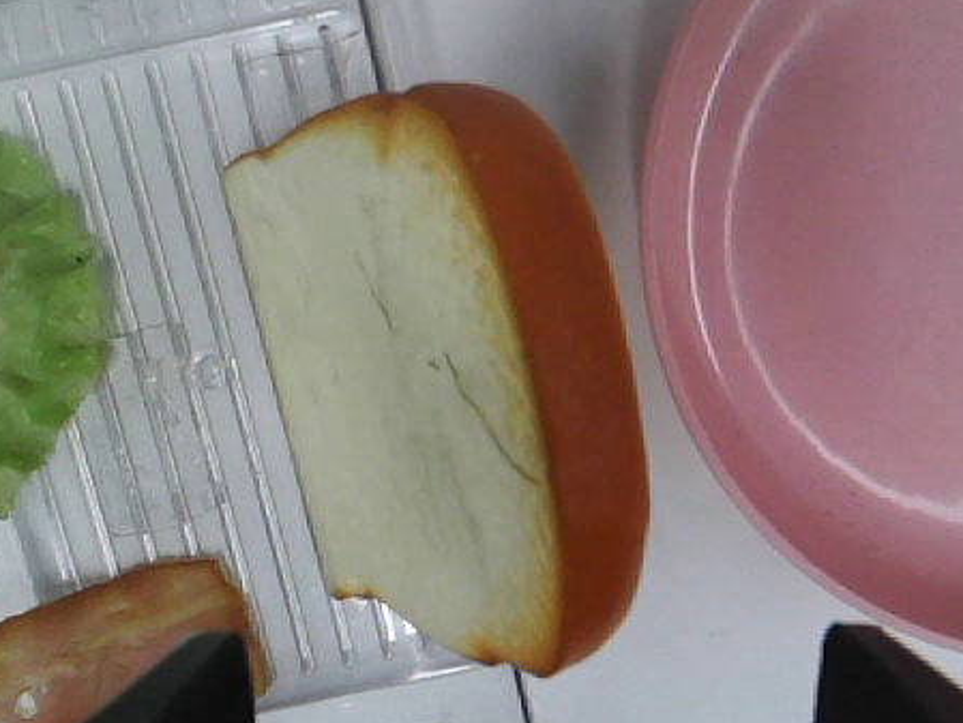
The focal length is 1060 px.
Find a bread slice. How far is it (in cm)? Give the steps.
Location: (421, 245)
Endpoints: (383, 95), (530, 671)
Apparent size = sqrt((530 - 383)^2 + (671 - 95)^2) = 594 px
Real size ≈ 9.8 cm
Distance = focal length * real size / apparent size = 1060 * 9.8 / 594 = 17.5 cm
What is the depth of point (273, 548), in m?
0.280
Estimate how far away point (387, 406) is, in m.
0.200
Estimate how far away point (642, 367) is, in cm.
27.6
